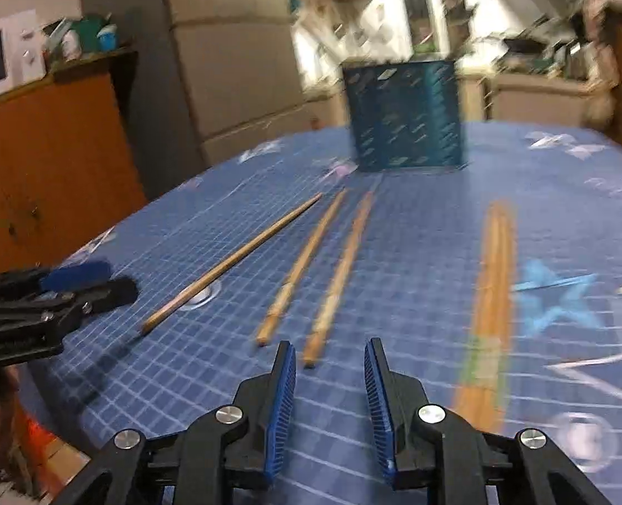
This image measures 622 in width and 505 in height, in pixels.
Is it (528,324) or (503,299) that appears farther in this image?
(503,299)

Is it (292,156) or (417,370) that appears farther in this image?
(292,156)

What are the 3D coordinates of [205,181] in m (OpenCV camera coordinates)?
(-0.188, -0.127, 0.584)

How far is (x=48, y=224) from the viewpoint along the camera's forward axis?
0.728 metres

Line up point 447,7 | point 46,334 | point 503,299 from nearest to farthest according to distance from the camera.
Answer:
point 46,334
point 503,299
point 447,7

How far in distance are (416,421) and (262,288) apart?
0.179 meters

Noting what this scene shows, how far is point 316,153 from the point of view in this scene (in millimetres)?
589

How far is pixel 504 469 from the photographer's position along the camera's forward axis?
0.192 ft

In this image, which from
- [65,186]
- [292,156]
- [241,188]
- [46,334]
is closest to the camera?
[46,334]

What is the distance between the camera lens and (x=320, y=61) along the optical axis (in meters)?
2.359

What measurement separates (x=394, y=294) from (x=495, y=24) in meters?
3.444

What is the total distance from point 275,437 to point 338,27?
11.409ft

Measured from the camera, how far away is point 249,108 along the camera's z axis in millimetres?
1007

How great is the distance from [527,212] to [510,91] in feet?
4.403

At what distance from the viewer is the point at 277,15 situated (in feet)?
3.399

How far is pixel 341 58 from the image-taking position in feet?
9.449

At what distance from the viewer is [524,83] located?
3.768ft

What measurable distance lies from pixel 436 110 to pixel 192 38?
30.08 inches

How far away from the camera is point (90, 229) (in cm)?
85.4

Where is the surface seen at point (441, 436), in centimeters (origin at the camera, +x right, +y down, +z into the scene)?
(3.0, 4.2, 6.6)

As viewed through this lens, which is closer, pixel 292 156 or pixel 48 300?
pixel 48 300

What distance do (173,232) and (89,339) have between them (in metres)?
0.192

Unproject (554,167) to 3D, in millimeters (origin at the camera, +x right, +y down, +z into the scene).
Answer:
(307, -111, 346)
